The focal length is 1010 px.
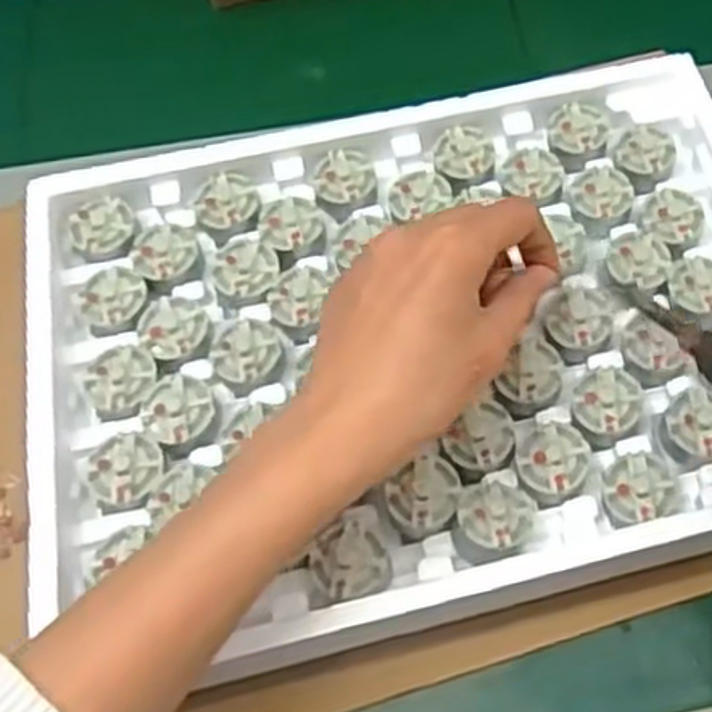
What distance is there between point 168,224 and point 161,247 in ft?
0.049

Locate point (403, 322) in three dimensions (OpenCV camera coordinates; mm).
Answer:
(18, -13, 381)

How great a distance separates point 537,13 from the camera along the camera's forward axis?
2.376 ft

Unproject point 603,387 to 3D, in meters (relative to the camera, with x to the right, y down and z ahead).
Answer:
(0.110, 0.014, 0.443)

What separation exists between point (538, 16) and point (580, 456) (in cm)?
41.7

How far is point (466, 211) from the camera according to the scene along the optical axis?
1.320ft

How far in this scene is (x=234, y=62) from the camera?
706 millimetres

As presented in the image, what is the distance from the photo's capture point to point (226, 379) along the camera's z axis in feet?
1.585

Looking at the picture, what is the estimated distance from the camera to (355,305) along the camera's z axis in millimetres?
406

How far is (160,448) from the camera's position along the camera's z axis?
0.465m

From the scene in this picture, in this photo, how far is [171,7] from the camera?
2.288ft

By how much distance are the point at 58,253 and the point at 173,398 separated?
10.7cm

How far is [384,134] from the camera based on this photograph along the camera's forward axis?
0.518m

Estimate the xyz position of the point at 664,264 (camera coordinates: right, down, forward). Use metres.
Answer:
(0.147, -0.043, 0.468)

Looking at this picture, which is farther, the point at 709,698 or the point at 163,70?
the point at 163,70

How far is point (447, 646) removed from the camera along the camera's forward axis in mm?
454

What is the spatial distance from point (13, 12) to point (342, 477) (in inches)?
18.78

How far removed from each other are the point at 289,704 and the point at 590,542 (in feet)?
0.460

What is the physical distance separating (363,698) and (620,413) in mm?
161
